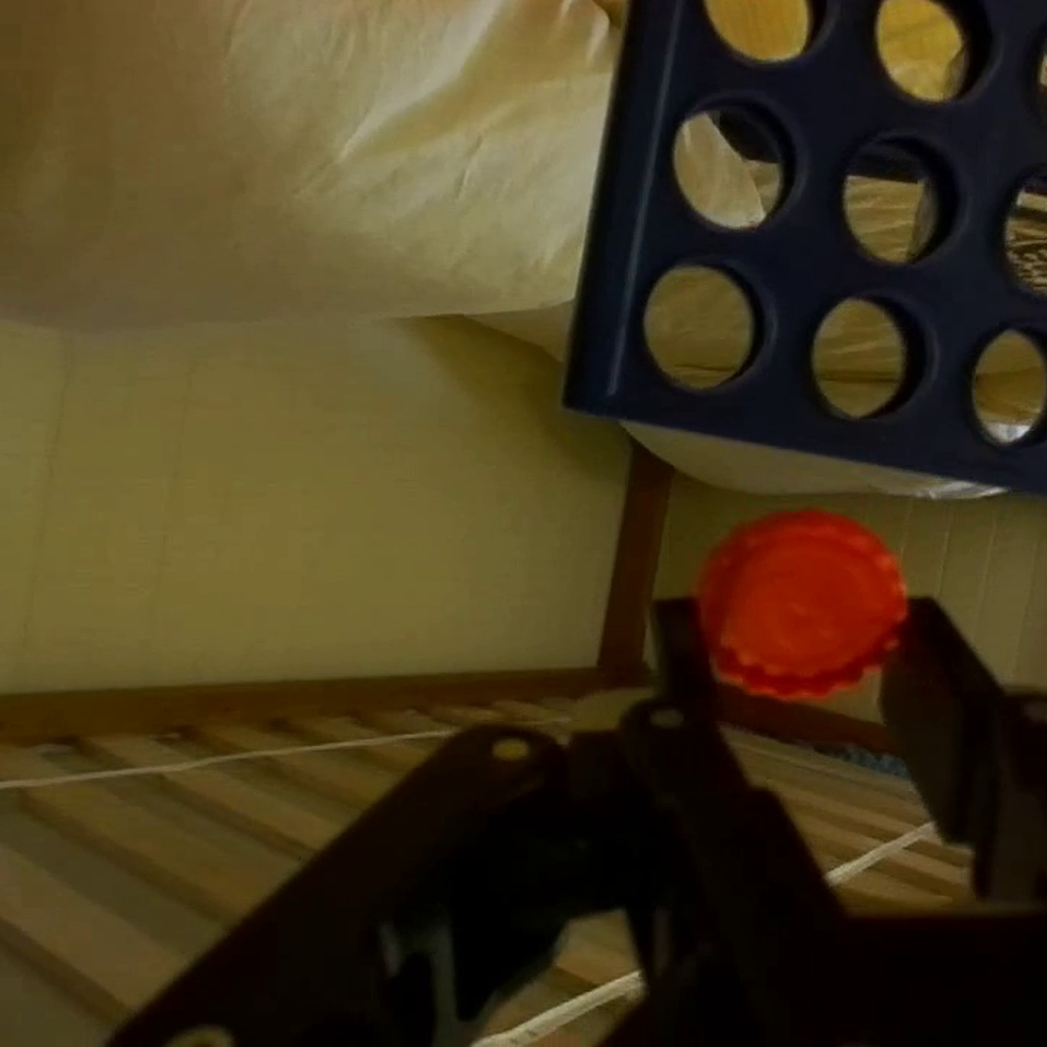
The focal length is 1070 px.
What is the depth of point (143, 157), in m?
0.447
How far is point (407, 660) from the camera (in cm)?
177.9
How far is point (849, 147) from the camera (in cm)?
20.5
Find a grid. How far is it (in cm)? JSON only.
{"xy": [960, 297], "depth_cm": 21.7}
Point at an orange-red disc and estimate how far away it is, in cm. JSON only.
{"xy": [801, 596], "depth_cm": 15.8}
